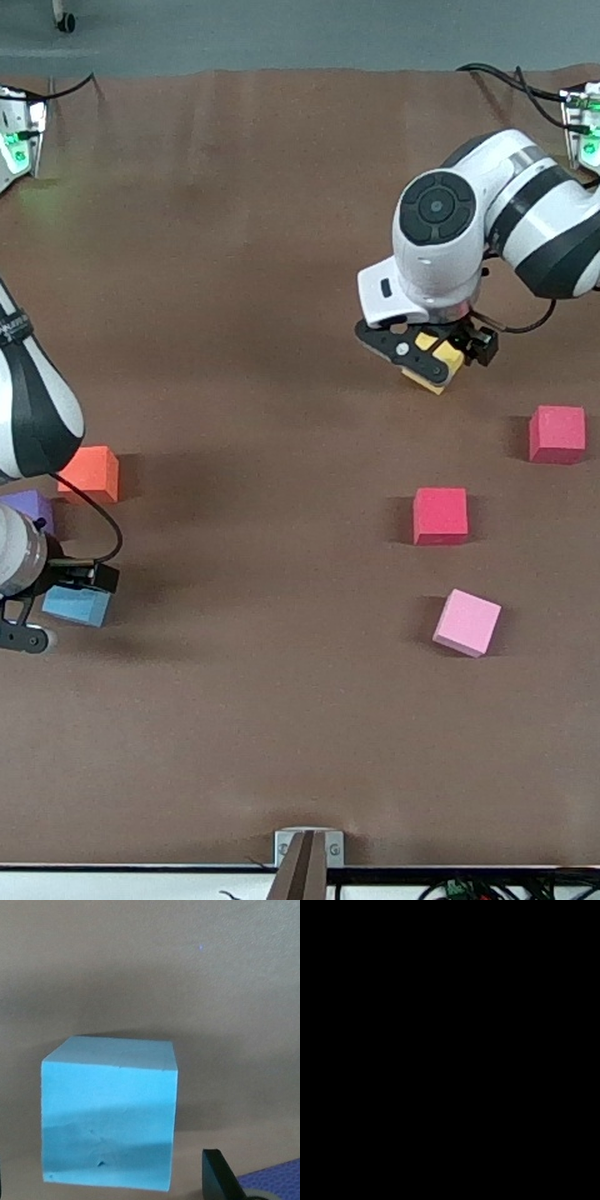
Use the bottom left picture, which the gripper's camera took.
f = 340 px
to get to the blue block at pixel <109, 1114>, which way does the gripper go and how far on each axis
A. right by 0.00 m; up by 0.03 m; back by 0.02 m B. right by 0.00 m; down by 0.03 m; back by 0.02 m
A
